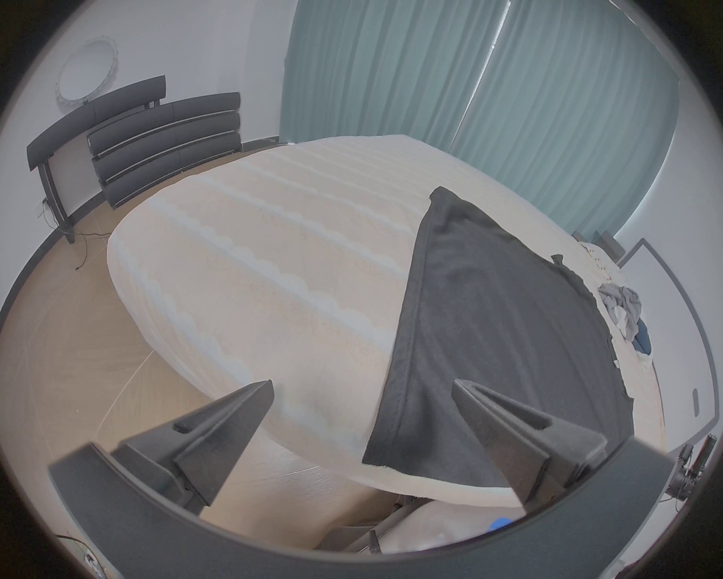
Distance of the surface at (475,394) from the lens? 2.8 in.
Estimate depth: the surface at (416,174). 17.7 in.
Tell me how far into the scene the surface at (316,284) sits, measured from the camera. 6.4 in.
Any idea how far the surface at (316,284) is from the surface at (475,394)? 5.3 in.
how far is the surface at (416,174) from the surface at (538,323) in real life 17.0 in.
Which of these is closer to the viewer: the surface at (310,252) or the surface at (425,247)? The surface at (310,252).
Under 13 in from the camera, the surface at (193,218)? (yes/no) Yes.
